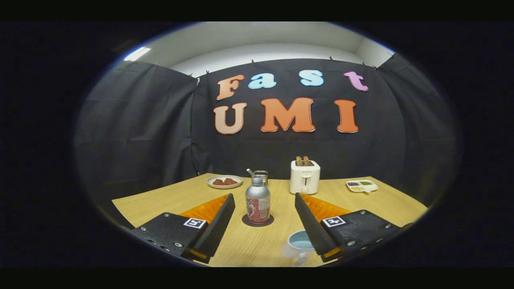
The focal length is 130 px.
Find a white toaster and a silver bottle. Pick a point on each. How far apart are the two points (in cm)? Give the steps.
White toaster: at (304, 176), depth ≈ 51.7 cm
Silver bottle: at (258, 202), depth ≈ 33.8 cm
Gap across the image ≈ 19.7 cm
Depth gap = 51.7 − 33.8 = 17.9 cm
Distance = √(gap across the image² + depth gap²) = √(19.7² + 17.9²) = 26.6 cm
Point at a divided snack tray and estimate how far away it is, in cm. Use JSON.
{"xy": [362, 186], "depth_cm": 52.1}
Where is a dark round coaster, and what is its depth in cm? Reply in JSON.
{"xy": [258, 224], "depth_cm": 35.6}
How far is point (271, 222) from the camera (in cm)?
36.3
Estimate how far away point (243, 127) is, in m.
1.061
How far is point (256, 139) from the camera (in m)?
1.027
